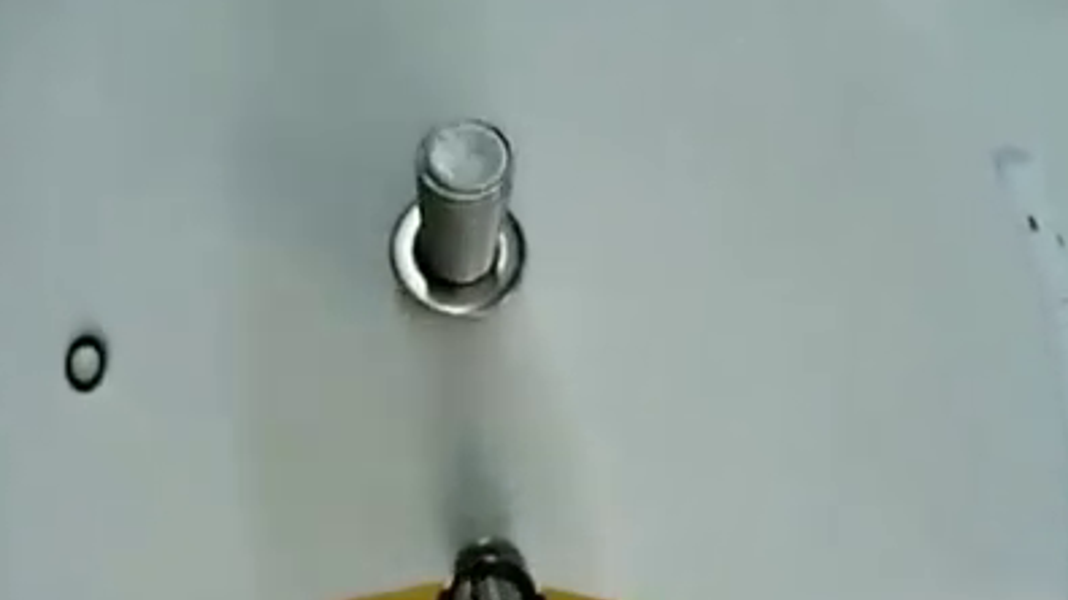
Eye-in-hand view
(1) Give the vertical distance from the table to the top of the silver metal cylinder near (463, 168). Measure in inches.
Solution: approximately 2.6 inches
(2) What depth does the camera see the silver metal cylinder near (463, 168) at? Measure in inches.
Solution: approximately 4.0 inches
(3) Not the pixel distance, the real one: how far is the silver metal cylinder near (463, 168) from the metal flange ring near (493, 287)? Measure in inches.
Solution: approximately 2.0 inches
